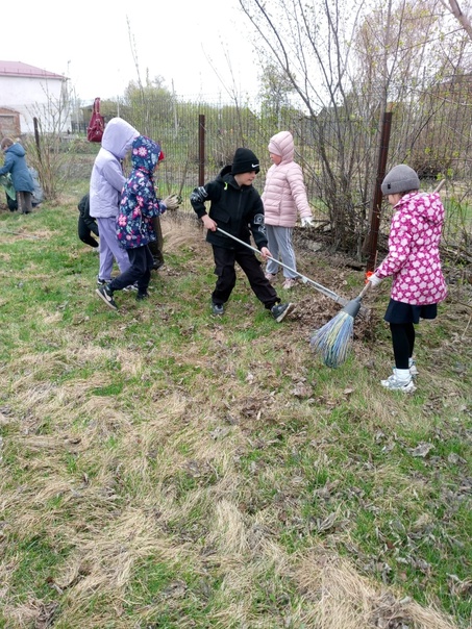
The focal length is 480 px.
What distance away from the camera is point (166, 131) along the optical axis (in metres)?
8.92

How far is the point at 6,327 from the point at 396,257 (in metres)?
3.75

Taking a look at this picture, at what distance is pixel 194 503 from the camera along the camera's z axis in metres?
2.65

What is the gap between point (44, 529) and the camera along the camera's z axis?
246 cm

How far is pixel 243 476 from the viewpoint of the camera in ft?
9.35

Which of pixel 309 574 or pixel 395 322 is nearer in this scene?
pixel 309 574

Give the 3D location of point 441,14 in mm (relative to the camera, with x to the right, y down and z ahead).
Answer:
(1870, -2739, 4328)

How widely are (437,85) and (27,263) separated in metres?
5.77

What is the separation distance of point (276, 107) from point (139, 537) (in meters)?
5.97

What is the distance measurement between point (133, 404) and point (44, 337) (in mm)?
1527

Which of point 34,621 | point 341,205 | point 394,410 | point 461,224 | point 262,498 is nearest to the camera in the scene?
point 34,621

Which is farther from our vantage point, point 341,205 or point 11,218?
point 11,218

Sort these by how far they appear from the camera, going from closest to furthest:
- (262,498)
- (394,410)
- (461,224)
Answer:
(262,498) → (394,410) → (461,224)

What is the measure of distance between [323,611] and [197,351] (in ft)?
8.54

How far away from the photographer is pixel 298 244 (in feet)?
23.5

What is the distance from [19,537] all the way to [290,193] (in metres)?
4.36

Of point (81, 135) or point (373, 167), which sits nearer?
point (373, 167)

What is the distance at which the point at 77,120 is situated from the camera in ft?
50.9

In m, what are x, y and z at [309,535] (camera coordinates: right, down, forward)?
(0.38, 1.14, 2.44)

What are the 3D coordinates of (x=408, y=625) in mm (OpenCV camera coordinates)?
(728, 1309, 1999)

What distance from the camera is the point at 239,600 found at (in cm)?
212

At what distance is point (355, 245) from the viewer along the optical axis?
6590 mm

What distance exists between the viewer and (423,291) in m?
3.38
